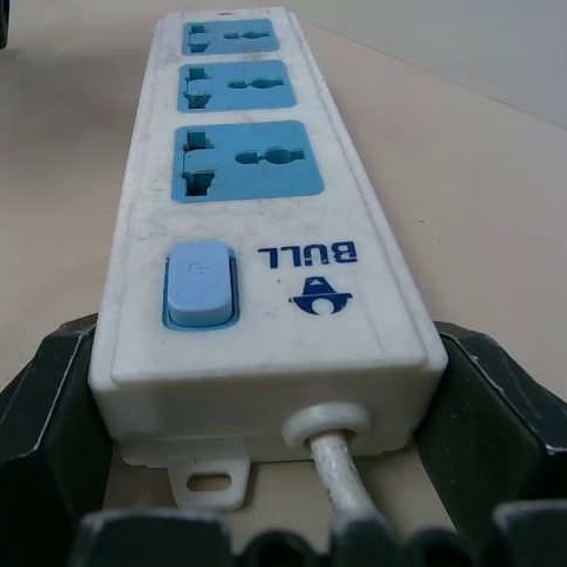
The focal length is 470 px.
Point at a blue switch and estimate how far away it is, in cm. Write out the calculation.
Position in the image: (199, 278)
Endpoints: (166, 284), (231, 283)
Size in the image = sqrt((231 - 166)**2 + (284 - 283)**2) = 65 px
Real size ~ 1.0 cm
Distance = focal length * real size / size in the image = 470 * 1.0 / 65 = 7.2 cm
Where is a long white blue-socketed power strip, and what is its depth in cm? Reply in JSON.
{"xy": [267, 333], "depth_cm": 7.2}
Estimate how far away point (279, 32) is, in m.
0.170
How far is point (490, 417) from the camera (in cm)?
6.4
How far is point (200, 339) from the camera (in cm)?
7.2
